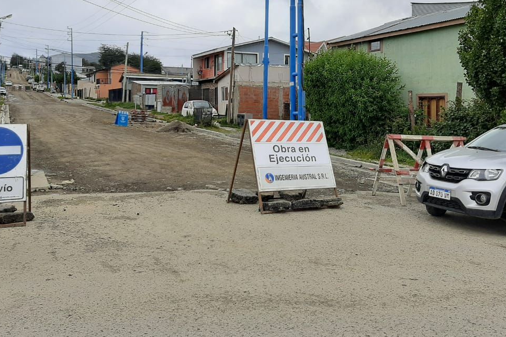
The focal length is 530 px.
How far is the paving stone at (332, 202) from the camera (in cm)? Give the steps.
Opposite edges: (323, 203), (343, 202)
Actual size ≈ 34.2 cm
Size in pixels = sqrt((343 - 323)^2 + (203 - 202)^2) = 20 px
Distance = focal length * actual size / size in pixels = 530 * 34.2 / 20 = 906.3 cm
